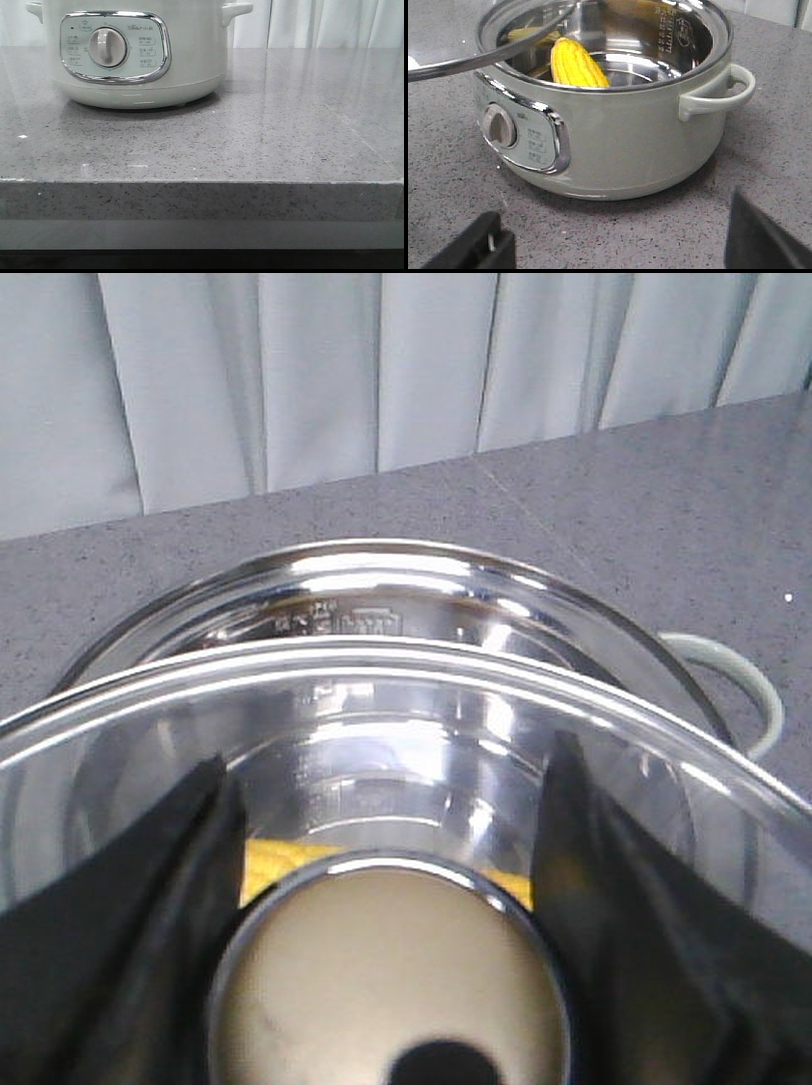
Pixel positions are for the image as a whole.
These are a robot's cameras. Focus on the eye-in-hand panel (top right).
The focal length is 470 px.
<question>Measured only along the gripper's pointing direction, how far away from the fingertips is the corn at <578, 65>? Report lengths in cm.</question>
<answer>The corn at <578, 65>: 35.4 cm.</answer>
<question>Relative to where the hand is now, is the corn at <578, 65> left or right?</question>
<answer>That's left.</answer>
<question>L/R offset to the pot at <621, 119> from the tips? Report lengths in cm.</question>
<answer>Should be 0.5 cm to the right.</answer>
<question>remaining end effector advance to the pot at <621, 119>? Report lengths in cm.</question>
<answer>24.3 cm more.</answer>
